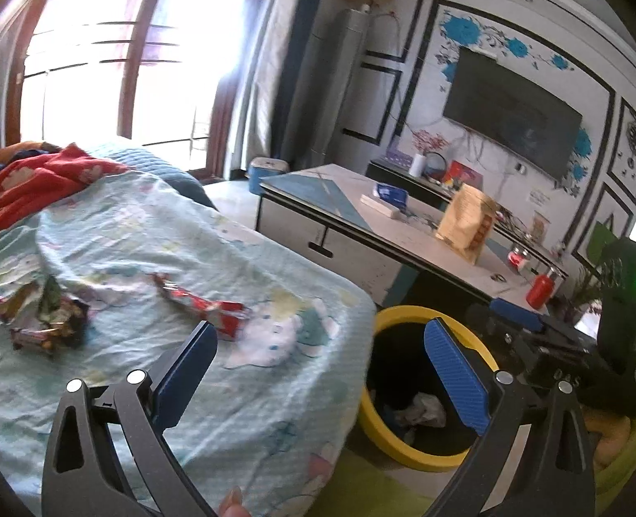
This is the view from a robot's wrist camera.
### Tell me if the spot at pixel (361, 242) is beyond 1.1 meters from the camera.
no

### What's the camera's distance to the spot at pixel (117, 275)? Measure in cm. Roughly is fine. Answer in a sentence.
The distance from the camera to the spot at pixel (117, 275) is 22 centimeters.

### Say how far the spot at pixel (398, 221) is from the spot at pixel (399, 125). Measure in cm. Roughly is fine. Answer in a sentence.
A string stretched from the spot at pixel (398, 221) to the spot at pixel (399, 125) would measure 160 centimeters.

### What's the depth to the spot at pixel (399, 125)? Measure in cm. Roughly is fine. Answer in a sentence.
The spot at pixel (399, 125) lies at roughly 205 centimeters from the camera.

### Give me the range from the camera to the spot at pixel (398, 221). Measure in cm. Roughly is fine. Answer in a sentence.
The spot at pixel (398, 221) appears at a camera distance of 97 centimeters.

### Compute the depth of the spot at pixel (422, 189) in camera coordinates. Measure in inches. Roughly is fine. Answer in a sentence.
Relative to the camera, the spot at pixel (422, 189) sits at a depth of 71 inches.

